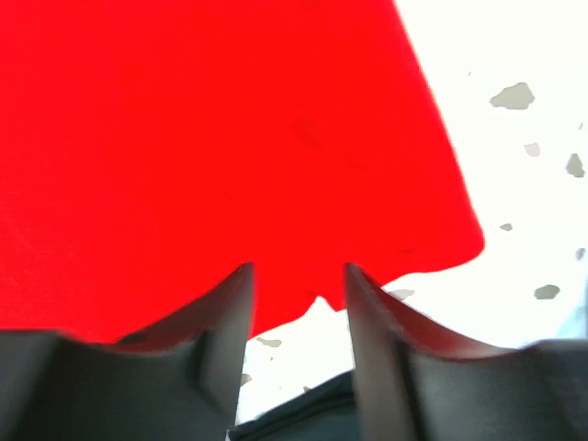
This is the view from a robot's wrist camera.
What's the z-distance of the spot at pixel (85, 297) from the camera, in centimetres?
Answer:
Close to 22.1cm.
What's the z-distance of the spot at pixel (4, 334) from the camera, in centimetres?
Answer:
Close to 3.5cm.
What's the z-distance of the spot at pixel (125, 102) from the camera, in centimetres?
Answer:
Close to 17.1cm.
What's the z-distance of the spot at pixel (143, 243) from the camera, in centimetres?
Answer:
Close to 21.2cm.
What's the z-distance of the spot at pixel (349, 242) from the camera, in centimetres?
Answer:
Close to 21.3cm.
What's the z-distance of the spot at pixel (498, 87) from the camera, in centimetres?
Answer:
Close to 17.5cm.
